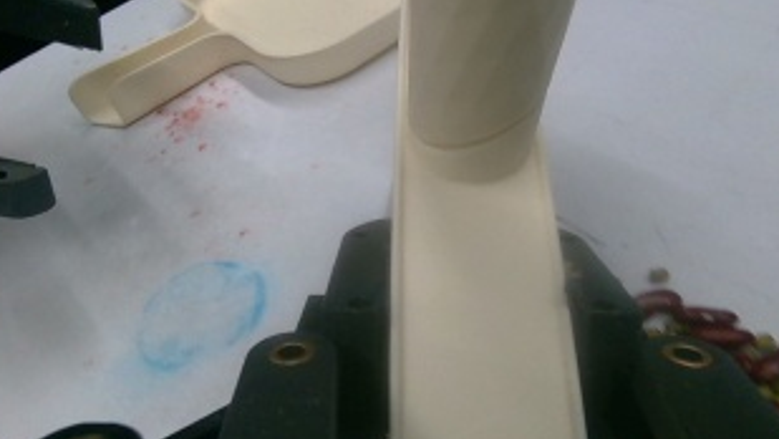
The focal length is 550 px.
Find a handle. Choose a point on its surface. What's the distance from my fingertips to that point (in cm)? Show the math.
Where the fingertips would meet: pixel (458, 284), depth ≈ 11.2 cm
Handle: pixel (134, 81), depth ≈ 27.5 cm
Ahead = object depth - fingertip depth = 27.5 - 11.2 = 16.3 cm
Right of the fingertips ≈ -15.0 cm
Down from the fingertips ≈ -9.2 cm
Total distance = sqrt(ahead^2 + right^2 + down^2) = sqrt(16.3^2 + (-15.0)^2 + (-9.2)^2) = 24.0 cm
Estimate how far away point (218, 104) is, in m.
0.278
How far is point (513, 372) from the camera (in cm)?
7.6
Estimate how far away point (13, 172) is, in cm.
16.9
